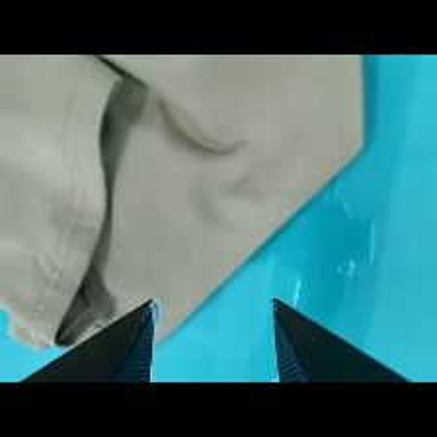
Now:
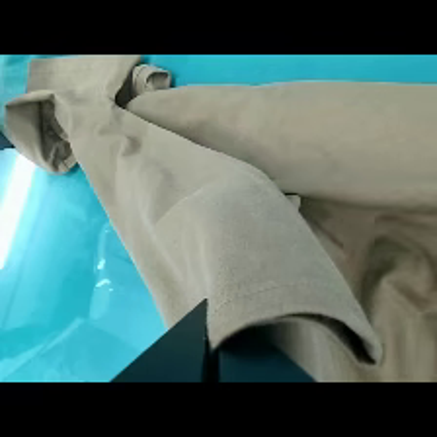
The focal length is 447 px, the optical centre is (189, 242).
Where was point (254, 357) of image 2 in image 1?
on the gripper
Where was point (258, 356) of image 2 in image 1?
on the gripper
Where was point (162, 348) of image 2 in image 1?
on the gripper
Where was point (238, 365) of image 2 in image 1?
on the gripper
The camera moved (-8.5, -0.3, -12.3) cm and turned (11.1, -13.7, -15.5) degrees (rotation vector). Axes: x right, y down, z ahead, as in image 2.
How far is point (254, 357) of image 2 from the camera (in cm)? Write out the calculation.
Match in image 1: it moves with the camera, so can't triangulate
Estimated depth ≈ 13.7 cm
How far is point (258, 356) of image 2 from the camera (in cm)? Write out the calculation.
Match in image 1: it moves with the camera, so can't triangulate
Estimated depth ≈ 13.8 cm
